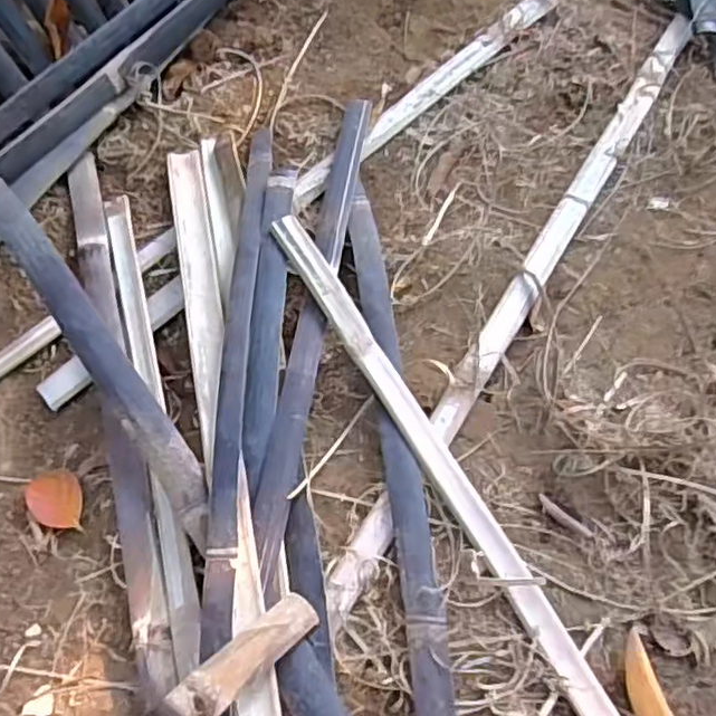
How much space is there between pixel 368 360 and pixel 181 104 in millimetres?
487

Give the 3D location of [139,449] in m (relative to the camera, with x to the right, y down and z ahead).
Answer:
(-0.217, 0.091, 0.709)

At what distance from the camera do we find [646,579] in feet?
2.228

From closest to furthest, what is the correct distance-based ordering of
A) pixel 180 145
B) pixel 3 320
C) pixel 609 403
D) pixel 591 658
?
pixel 591 658, pixel 609 403, pixel 3 320, pixel 180 145

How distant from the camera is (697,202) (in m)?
0.889

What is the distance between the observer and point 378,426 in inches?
28.50

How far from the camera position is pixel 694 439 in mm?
692

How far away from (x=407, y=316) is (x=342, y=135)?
0.888 ft

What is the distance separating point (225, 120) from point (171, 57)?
0.470ft

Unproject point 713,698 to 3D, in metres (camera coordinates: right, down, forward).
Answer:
(0.310, 0.298, 0.640)

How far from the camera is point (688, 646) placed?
25.50 inches

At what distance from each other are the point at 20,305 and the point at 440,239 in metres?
0.511

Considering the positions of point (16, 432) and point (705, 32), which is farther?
point (705, 32)

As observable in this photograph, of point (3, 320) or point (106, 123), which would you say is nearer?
point (3, 320)

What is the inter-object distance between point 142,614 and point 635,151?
2.602 ft

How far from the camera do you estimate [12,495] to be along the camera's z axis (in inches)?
30.12

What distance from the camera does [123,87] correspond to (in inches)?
37.15

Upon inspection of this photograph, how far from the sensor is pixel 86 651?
67.2 centimetres

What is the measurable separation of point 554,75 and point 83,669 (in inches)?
36.26

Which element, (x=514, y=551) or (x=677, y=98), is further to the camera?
(x=677, y=98)

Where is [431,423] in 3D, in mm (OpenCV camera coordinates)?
(74, 66, 726)

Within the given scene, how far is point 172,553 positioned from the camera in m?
0.677

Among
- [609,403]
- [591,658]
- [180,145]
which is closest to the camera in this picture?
[591,658]
